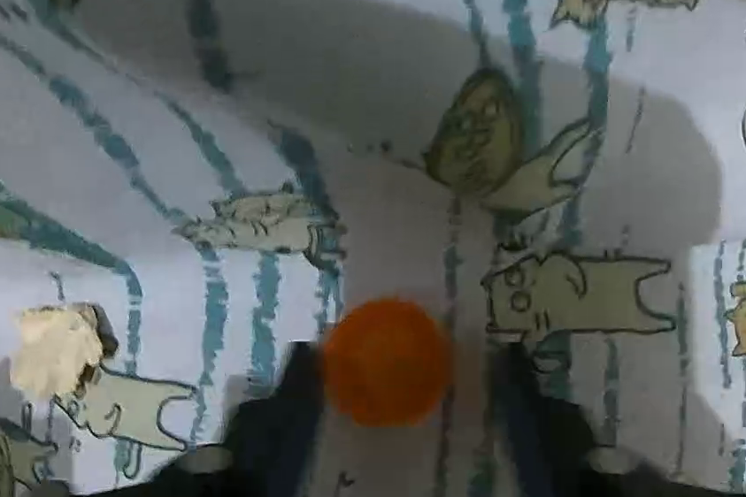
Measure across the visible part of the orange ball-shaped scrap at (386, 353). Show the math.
Real span ≈ 3.2 cm
Edge pixels: (386, 297), (386, 427)
Span in the image = 427 - 297 = 130 px
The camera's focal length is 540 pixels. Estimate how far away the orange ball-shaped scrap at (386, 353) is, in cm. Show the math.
Distance from the camera = focal length * real span / span in the image = 540 * 3.2 / 130 = 13.3 cm
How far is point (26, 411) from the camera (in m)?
0.140
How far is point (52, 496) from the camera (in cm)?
6.3
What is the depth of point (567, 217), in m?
0.113
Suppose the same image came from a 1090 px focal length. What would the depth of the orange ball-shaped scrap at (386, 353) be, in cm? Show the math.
Distance from the camera = focal length * real span / span in the image = 1090 * 3.2 / 130 = 26.8 cm
